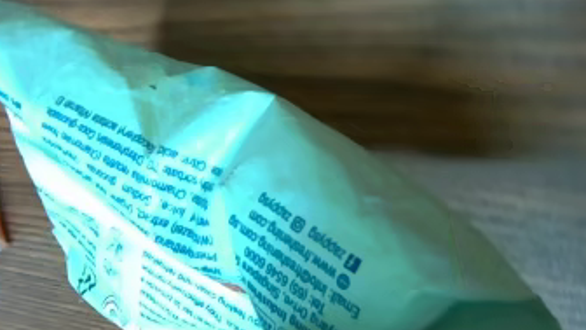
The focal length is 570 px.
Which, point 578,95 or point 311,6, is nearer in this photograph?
point 578,95

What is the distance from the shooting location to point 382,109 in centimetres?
14.8

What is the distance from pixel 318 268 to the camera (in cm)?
7.6

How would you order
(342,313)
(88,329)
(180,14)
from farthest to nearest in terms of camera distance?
(88,329) > (180,14) > (342,313)

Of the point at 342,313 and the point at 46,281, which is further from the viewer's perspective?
the point at 46,281

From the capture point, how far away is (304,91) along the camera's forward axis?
156 millimetres

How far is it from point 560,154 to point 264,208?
0.276 feet

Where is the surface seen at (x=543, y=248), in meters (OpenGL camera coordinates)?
(0.065, -0.022, -0.142)

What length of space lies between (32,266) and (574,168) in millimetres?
210

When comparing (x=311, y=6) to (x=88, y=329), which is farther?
(x=88, y=329)

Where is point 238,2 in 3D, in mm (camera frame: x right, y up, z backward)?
(-15, 45, -156)

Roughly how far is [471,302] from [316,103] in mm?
92

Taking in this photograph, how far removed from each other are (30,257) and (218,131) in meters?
0.178

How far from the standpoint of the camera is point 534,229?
0.462 ft

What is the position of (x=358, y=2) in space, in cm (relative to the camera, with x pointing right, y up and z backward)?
(1.7, 4.1, -14.1)

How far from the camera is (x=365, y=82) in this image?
0.484ft

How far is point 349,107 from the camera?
0.152 metres

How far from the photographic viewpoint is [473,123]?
0.454 feet

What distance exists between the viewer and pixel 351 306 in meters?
0.073

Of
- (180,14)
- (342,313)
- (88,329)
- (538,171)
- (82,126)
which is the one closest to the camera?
(342,313)

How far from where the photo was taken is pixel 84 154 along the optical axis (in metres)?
0.110

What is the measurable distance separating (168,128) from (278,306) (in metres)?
0.039

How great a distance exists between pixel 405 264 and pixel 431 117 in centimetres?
7.7
